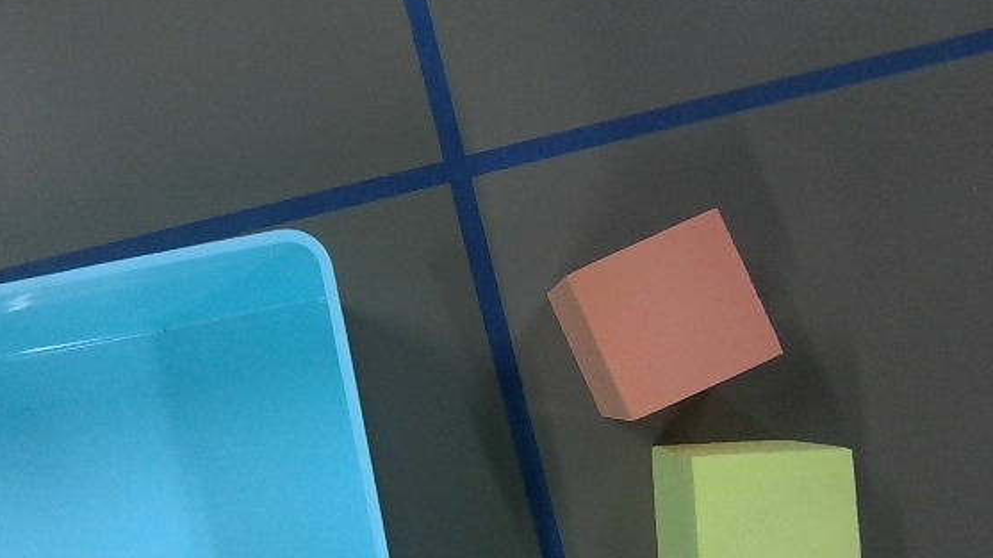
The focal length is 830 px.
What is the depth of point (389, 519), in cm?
37.3
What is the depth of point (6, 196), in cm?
37.7
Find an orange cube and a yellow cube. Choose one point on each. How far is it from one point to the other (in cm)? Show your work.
Orange cube: pixel (664, 314), depth ≈ 31.5 cm
Yellow cube: pixel (758, 532), depth ≈ 31.3 cm
Difference across the image ≈ 9.0 cm
Depth difference = 31.5 - 31.3 = 0.2 cm
Straight-line distance = √(difference across the image² + depth difference²) = √(9.0² + 0.2²) = 9.0 cm
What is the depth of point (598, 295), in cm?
31.6
